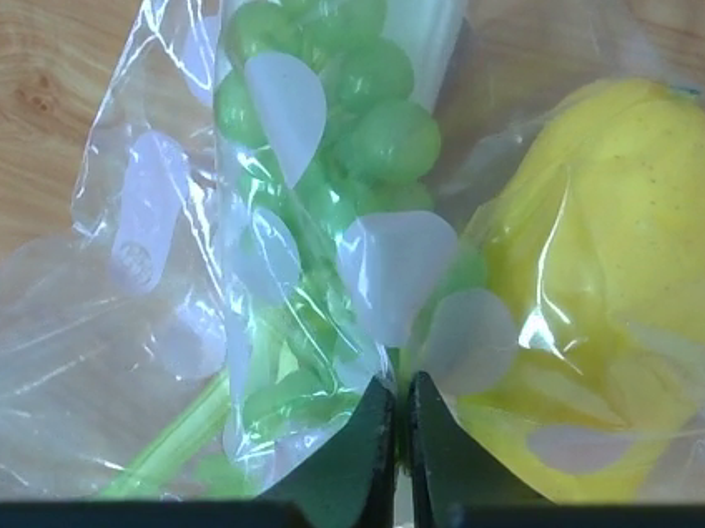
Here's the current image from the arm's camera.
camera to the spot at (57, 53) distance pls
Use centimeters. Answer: about 29.9 cm
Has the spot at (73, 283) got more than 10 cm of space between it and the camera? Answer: yes
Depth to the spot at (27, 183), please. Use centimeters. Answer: about 32.9 cm
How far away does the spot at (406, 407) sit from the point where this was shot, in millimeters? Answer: about 124 mm
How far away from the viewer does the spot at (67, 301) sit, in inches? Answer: about 13.3 in
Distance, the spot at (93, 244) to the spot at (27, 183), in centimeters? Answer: about 5.0 cm
